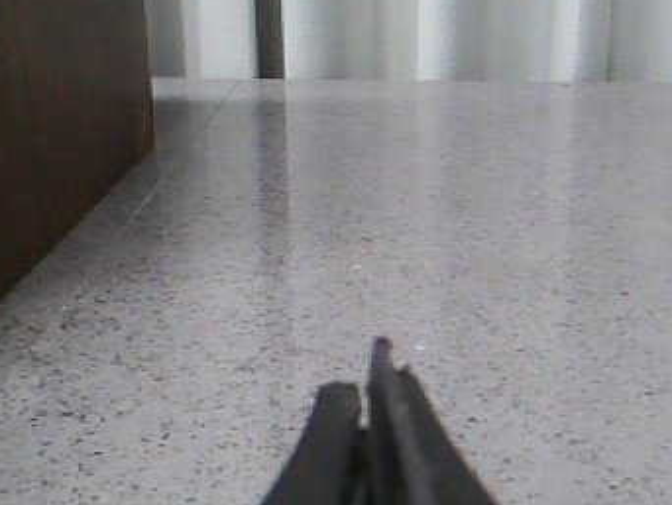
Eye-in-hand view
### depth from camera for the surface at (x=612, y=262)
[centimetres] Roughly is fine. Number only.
44

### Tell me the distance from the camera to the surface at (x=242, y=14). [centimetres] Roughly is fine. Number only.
78

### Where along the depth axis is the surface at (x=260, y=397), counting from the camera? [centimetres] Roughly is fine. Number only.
34

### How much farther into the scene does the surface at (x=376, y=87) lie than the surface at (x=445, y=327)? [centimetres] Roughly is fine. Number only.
38

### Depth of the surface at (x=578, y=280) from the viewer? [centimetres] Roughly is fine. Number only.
43

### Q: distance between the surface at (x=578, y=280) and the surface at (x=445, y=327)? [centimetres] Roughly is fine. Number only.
8

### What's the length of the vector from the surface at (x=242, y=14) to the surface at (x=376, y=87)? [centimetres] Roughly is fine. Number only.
13

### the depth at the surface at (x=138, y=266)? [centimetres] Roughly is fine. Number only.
44

